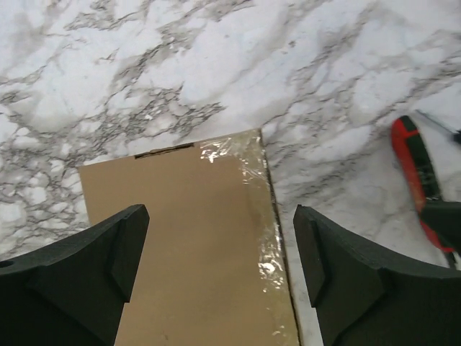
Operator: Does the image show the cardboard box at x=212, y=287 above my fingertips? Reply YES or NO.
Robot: NO.
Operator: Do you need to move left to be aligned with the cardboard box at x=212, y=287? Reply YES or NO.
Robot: YES.
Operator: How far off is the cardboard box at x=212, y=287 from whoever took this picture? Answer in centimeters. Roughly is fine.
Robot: It's roughly 27 cm from the lens.
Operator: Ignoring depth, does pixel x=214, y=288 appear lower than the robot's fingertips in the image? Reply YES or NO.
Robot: YES.
